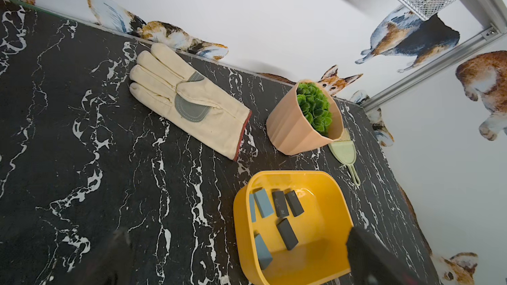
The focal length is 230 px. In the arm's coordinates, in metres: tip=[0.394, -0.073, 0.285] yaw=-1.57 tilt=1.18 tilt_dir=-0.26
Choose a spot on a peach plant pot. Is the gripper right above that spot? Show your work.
Peach plant pot: pixel (295, 138)
Where the gripper would land: (123, 273)
Offset right in the picture ~ 0.241 m
Offset up in the picture ~ 0.211 m
Picture right, in the arm's axes = (cos(yaw), sin(yaw)) = (cos(-1.57), sin(-1.57)) = (0.001, -1.000)
Picture up, in the arm's axes = (-sin(yaw), cos(yaw)) = (1.000, 0.001)
Move = offset right * picture right + offset up * picture up = 0.241 * (0.001, -1.000) + 0.211 * (1.000, 0.001) = (0.211, -0.241) m
New position = tip + move = (0.394, -0.073) + (0.211, -0.241) = (0.605, -0.314) m
Distance to move = sqrt(0.211**2 + (-0.241)**2) = 0.320 m
Lined up (within 0.02 m)? 0.320 >= 0.02, so no
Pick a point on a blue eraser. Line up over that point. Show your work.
Blue eraser: pixel (261, 195)
Where the gripper would land: (123, 273)
Offset right in the picture ~ 0.201 m
Offset up in the picture ~ 0.119 m
Picture right, in the arm's axes = (cos(yaw), sin(yaw)) = (cos(-1.57), sin(-1.57)) = (0.001, -1.000)
Picture up, in the arm's axes = (-sin(yaw), cos(yaw)) = (1.000, 0.001)
Move = offset right * picture right + offset up * picture up = 0.201 * (0.001, -1.000) + 0.119 * (1.000, 0.001) = (0.119, -0.201) m
New position = tip + move = (0.394, -0.073) + (0.119, -0.201) = (0.513, -0.274) m
Distance to move = sqrt(0.119**2 + (-0.201)**2) = 0.234 m
Already lined up (within 0.02 m)? 0.234 >= 0.02, so no
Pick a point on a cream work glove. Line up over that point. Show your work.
Cream work glove: pixel (170, 87)
Where the gripper would land: (123, 273)
Offset right in the picture ~ 0.000 m
Offset up in the picture ~ 0.273 m
Picture right, in the arm's axes = (cos(yaw), sin(yaw)) = (cos(-1.57), sin(-1.57)) = (0.001, -1.000)
Picture up, in the arm's axes = (-sin(yaw), cos(yaw)) = (1.000, 0.001)
Move = offset right * picture right + offset up * picture up = 0.000 * (0.001, -1.000) + 0.273 * (1.000, 0.001) = (0.273, 0.000) m
New position = tip + move = (0.394, -0.073) + (0.273, 0.000) = (0.667, -0.073) m
Distance to move = sqrt(0.273**2 + 0.000**2) = 0.273 m
Already lined up (within 0.02 m)? 0.273 >= 0.02, so no
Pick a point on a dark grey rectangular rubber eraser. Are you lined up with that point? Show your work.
Dark grey rectangular rubber eraser: pixel (290, 240)
Where the gripper would land: (123, 273)
Offset right in the picture ~ 0.265 m
Offset up in the picture ~ 0.053 m
Picture right, in the arm's axes = (cos(yaw), sin(yaw)) = (cos(-1.57), sin(-1.57)) = (0.001, -1.000)
Picture up, in the arm's axes = (-sin(yaw), cos(yaw)) = (1.000, 0.001)
Move = offset right * picture right + offset up * picture up = 0.265 * (0.001, -1.000) + 0.053 * (1.000, 0.001) = (0.053, -0.265) m
New position = tip + move = (0.394, -0.073) + (0.053, -0.265) = (0.447, -0.338) m
Distance to move = sqrt(0.053**2 + (-0.265)**2) = 0.270 m
Lined up (within 0.02 m)? 0.270 >= 0.02, so no
